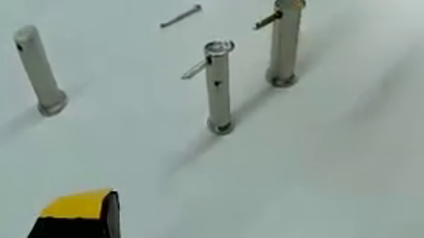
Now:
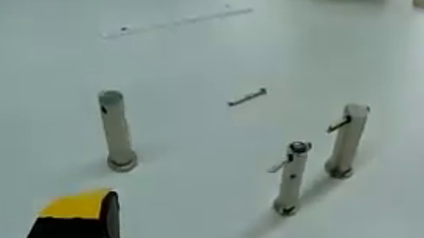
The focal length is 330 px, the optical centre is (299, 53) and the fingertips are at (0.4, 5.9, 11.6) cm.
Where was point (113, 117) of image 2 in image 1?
[32, 55]
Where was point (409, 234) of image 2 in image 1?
[365, 140]
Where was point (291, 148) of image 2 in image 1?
[208, 49]
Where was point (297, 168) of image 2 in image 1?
[220, 73]
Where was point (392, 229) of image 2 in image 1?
[345, 136]
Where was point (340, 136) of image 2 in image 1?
[275, 38]
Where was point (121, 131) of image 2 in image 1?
[44, 69]
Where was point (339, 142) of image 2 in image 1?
[275, 46]
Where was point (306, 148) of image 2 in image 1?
[227, 48]
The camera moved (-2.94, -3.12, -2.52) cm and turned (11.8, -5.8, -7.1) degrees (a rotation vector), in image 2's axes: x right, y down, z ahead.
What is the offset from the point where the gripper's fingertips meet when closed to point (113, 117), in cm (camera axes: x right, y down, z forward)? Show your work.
In image 1: (32, 55)
Lens distortion: too large to triangulate
Depth by eye ≈ 20.6 cm
Right of the camera ≈ -13.3 cm
Down from the camera ≈ 4.6 cm
Offset = (right, down, depth) - fingertips = (-13.3, 4.6, 20.6) - (0.4, 5.9, 11.6) = (-13.7, -1.3, 9.0) cm
Between the fingers? no
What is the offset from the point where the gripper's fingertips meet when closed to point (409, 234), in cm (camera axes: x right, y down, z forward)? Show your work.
In image 1: (365, 140)
Lens distortion: too large to triangulate
Depth by eye ≈ 21.8 cm
Right of the camera ≈ 8.5 cm
Down from the camera ≈ 14.0 cm
Offset = (right, down, depth) - fingertips = (8.5, 14.0, 21.8) - (0.4, 5.9, 11.6) = (8.1, 8.1, 10.2) cm
Between the fingers? no
